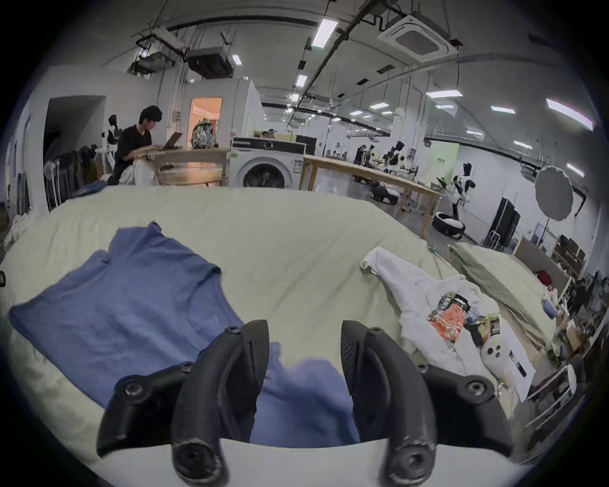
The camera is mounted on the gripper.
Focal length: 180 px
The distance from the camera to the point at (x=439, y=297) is 0.313 m.
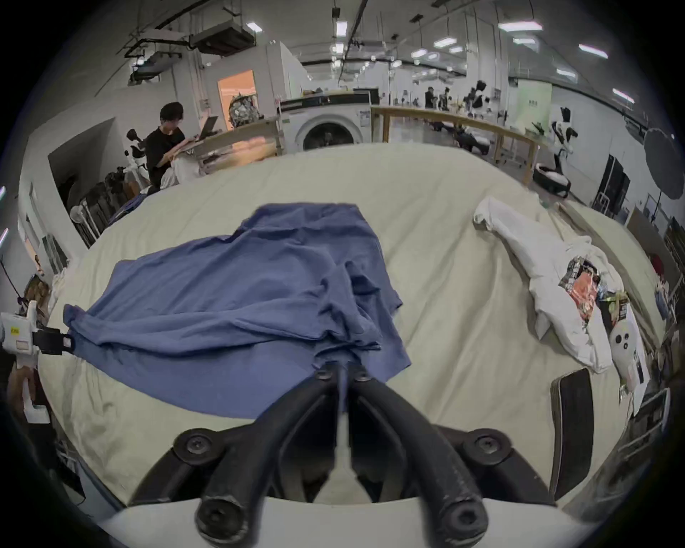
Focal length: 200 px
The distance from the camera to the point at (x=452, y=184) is 0.429 m.
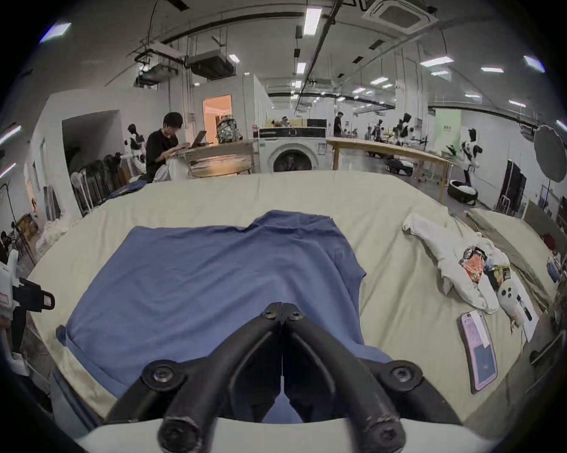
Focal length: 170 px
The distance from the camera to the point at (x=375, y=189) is 0.697 m.
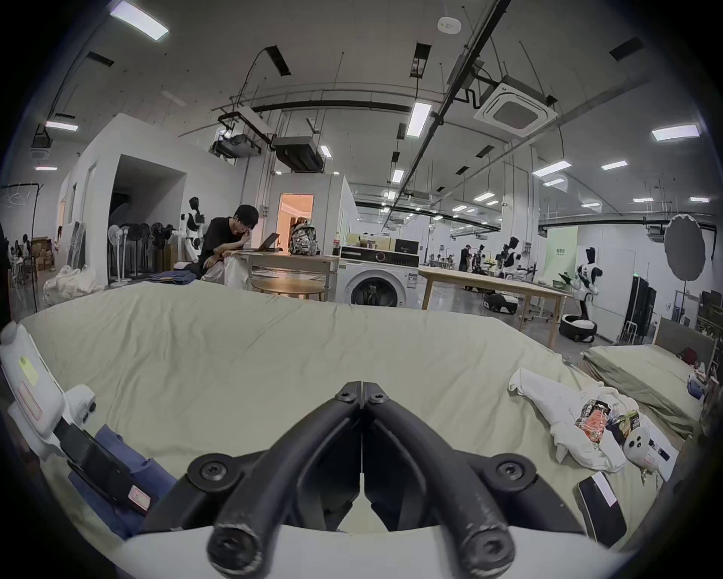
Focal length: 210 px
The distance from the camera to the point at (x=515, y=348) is 0.625 m.
